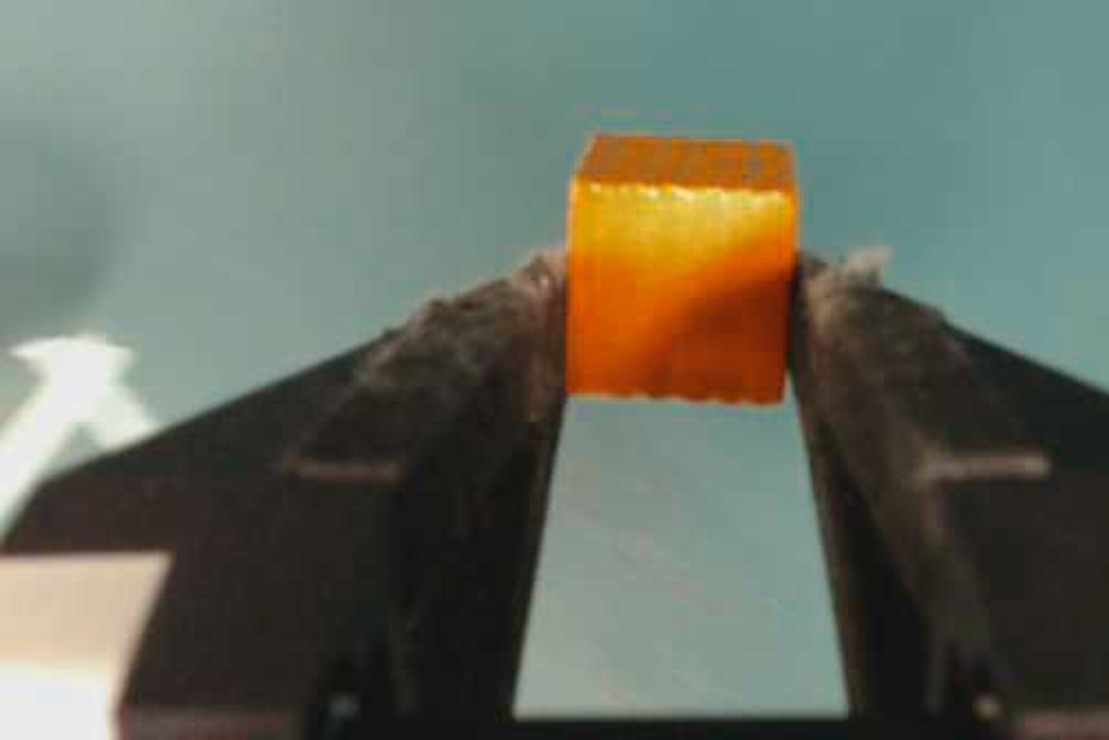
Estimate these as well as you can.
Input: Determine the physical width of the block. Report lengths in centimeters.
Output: Around 2 cm
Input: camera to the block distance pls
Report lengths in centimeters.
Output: Around 14 cm
